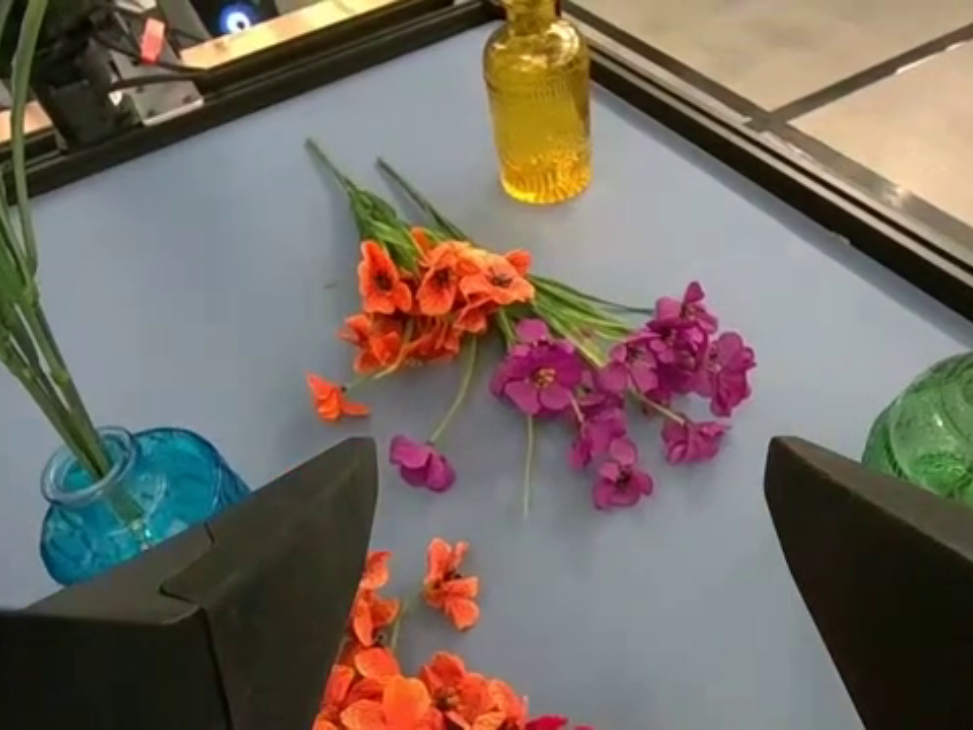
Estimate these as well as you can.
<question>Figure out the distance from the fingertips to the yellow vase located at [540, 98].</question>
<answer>33.1 centimeters</answer>
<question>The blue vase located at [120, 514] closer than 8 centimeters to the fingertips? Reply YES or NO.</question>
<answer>NO</answer>
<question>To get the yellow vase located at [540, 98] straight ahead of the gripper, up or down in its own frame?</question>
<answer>up</answer>
